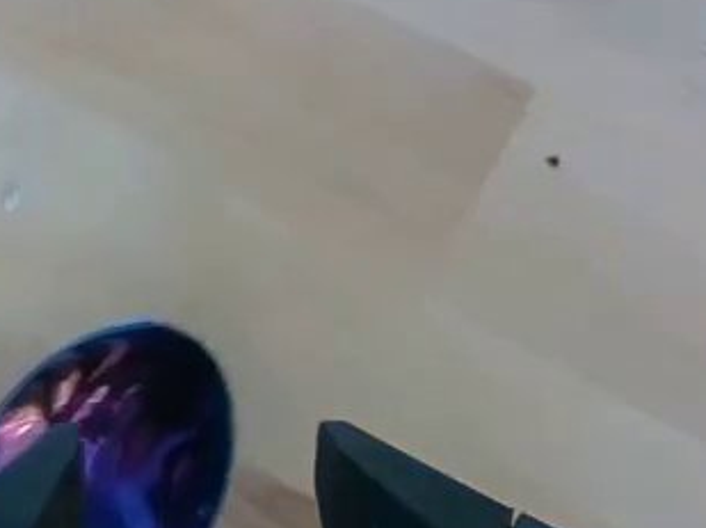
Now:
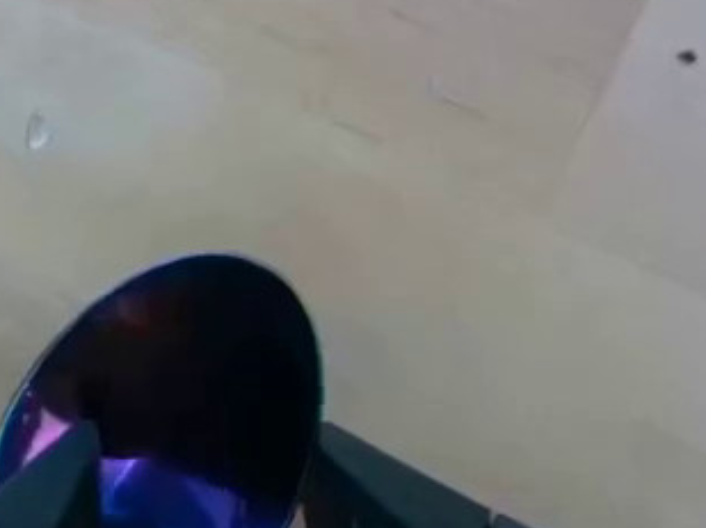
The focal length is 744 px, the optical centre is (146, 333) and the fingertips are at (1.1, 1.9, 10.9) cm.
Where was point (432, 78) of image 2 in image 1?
[343, 167]
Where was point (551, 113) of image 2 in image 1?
[441, 203]
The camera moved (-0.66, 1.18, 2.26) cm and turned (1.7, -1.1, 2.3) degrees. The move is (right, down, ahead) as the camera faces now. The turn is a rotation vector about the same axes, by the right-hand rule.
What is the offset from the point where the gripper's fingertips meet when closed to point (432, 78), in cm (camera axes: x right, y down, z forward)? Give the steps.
Match in image 1: (343, 167)
Lens distortion: small
Without the rotation = (343, 167) rotated by (-1.7, 1.1, -2.3) degrees = (351, 181)
Shift in y = 181 - 78 = 103 px
Pixels from centre = 181 - 333 = -152 px
Depth = (focal length * move down - pixels from centre * move ahead) / shift = (744 * 1.18 - (-152) * 2.26) / 103 = (877.92 - (-343.52)) / 103 = 1221.44 / 103 = 11.9 cm
Right of the camera = (x - centre x) * depth / focal length = (432 - 146) * 11.9 / 744 = 4.6 cm
Down from the camera = (y - centre y) * depth / focal length = (78 - 333) * 11.9 / 744 = -4.1 cm
Offset = (right, down, depth) - fingertips = (4.6, -4.1, 11.9) - (1.1, 1.9, 10.9) = (3.5, -6.0, 1.0) cm
Between the fingers? no
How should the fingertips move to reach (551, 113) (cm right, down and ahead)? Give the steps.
Match in image 1: (441, 203)
Lens distortion: small
Without the rotation = (441, 203) rotated by (-1.7, 1.1, -2.3) degrees = (451, 213)
Shift in x = 451 - 551 = -100 px
Pixels from centre = 451 - 146 = 305 px
Depth = (focal length * move right - pixels from centre * move ahead) / shift = (744 * (-0.66) - 305 * 2.26) / (-100) = (-491.04 - 689.3) / (-100) = -1180.34 / (-100) = 11.8 cm
Right of the camera = (x - centre x) * depth / focal length = (551 - 146) * 11.8 / 744 = 6.4 cm
Down from the camera = (y - centre y) * depth / focal length = (113 - 333) * 11.8 / 744 = -3.5 cm
Offset = (right, down, depth) - fingertips = (6.4, -3.5, 11.8) - (1.1, 1.9, 10.9) = (5.3, -5.4, 0.9) cm
Between the fingers? no
